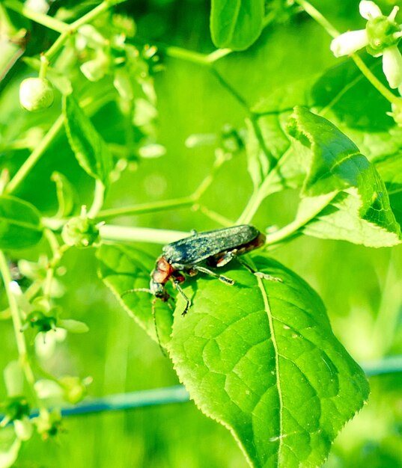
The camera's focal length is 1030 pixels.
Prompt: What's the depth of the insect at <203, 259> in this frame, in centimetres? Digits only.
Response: 10.7

